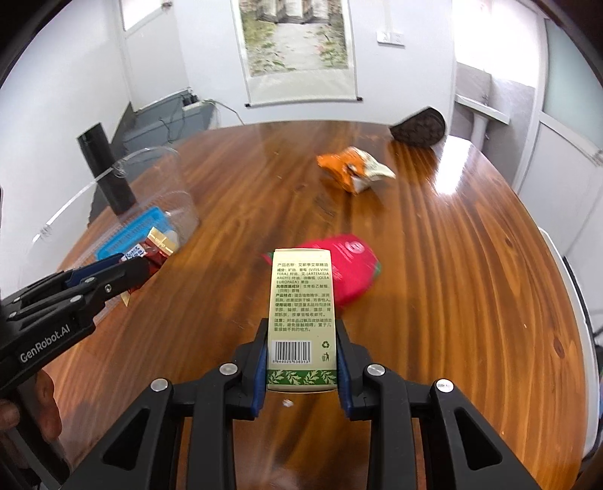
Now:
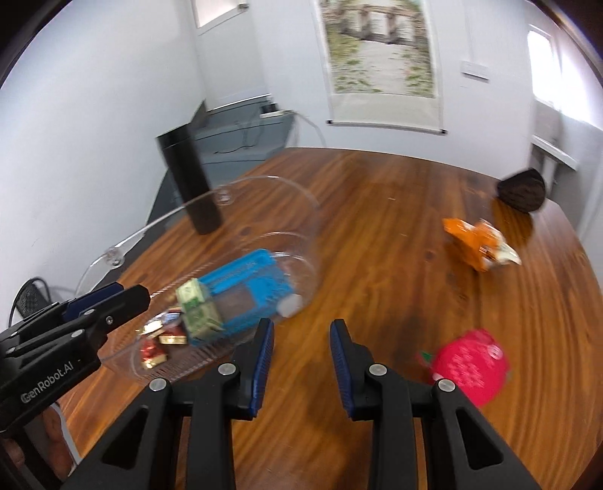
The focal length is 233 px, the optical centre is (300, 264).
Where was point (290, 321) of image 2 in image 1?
[173, 257]
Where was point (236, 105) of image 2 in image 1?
[160, 102]
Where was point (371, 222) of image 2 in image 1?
[252, 173]
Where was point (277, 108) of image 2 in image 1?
[197, 99]
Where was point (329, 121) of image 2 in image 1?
[247, 105]
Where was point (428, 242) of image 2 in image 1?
[301, 178]
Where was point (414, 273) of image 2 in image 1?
[282, 202]
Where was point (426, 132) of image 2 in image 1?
[341, 101]
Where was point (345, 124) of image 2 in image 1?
[262, 105]
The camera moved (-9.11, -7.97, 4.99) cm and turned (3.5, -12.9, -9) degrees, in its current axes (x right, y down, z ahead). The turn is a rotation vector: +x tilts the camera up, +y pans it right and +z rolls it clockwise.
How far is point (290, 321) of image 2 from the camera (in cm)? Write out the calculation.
In image 1: (173, 257)
Lens distortion: too large to triangulate
Depth by eye ≈ 26.4 cm
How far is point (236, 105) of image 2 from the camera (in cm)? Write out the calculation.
In image 1: (160, 102)
Lens distortion: too large to triangulate
Depth by eye ≈ 161.1 cm
